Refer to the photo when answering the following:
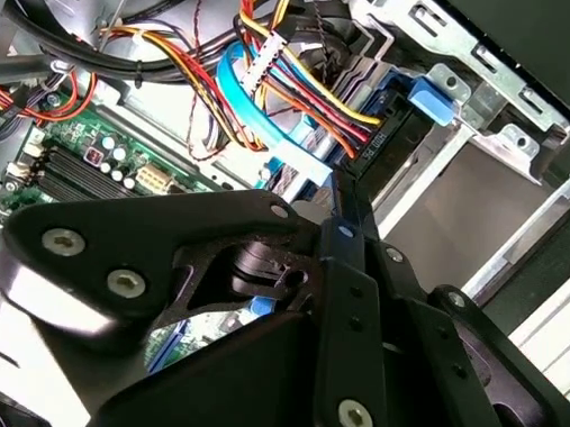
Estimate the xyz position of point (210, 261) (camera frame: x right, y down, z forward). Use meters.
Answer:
(-0.016, 0.011, 0.100)

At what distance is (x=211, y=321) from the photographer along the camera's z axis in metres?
0.360

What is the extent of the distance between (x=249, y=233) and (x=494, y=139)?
0.112 metres

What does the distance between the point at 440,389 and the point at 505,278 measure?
107 mm

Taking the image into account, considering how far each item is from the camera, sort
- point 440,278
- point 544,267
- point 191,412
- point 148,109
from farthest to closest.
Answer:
point 148,109
point 440,278
point 544,267
point 191,412

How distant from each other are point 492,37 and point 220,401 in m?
0.131

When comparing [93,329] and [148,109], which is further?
[148,109]

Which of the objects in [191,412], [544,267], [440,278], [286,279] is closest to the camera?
[191,412]

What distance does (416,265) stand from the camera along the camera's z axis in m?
0.264

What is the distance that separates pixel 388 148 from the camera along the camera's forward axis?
166 mm

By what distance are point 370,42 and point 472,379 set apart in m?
0.210

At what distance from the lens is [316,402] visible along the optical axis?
6.3 cm

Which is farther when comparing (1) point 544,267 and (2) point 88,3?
(2) point 88,3

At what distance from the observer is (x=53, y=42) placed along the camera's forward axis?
0.217 m

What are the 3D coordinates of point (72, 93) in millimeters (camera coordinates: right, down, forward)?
(-130, -74, 284)

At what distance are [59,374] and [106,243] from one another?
22 millimetres

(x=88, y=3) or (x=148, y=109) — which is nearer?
(x=88, y=3)

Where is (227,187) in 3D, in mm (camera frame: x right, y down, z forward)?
(-41, -19, 328)

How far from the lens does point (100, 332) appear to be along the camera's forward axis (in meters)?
0.068

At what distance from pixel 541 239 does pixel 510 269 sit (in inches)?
0.61

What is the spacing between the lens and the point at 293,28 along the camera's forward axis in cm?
22.8

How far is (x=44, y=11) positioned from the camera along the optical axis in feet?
0.673

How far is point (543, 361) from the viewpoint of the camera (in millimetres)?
384
